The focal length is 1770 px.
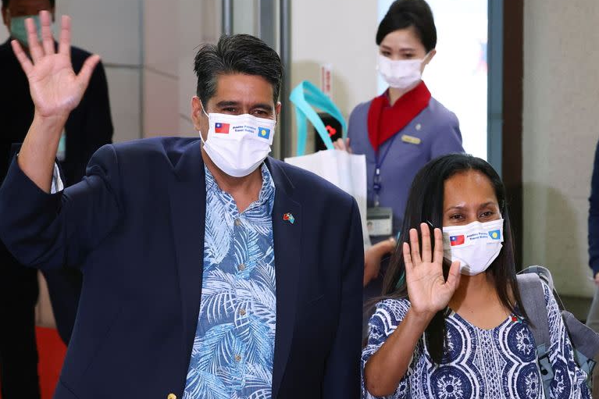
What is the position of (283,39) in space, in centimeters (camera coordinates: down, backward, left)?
(-88, -970, 9)

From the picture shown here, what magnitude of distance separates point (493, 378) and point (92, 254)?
4.47 feet

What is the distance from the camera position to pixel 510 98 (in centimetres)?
1160

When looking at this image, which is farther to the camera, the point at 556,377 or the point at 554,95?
the point at 554,95

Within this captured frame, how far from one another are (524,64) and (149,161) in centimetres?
726

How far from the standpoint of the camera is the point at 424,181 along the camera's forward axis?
220 inches

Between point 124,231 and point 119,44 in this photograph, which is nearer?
point 124,231

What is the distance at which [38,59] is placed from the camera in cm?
414

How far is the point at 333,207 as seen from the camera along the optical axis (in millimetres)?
5008

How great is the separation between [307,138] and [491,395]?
429 cm

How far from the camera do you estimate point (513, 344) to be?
17.4 feet

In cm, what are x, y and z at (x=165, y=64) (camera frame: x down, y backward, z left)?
(-60, -790, 59)

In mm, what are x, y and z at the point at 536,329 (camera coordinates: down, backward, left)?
(392, -5337, -712)

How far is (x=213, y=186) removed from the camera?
4.80 meters

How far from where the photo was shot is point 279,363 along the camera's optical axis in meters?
4.50

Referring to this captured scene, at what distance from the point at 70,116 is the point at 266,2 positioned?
2829 mm

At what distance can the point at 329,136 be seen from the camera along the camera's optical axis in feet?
26.4

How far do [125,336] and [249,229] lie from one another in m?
0.56

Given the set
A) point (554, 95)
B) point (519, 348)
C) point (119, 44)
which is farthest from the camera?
point (554, 95)

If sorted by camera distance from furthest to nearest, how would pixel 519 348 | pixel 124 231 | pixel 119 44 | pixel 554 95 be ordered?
1. pixel 554 95
2. pixel 119 44
3. pixel 519 348
4. pixel 124 231

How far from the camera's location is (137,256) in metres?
4.42

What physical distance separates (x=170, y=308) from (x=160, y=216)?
0.96 feet

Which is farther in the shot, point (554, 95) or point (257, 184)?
point (554, 95)
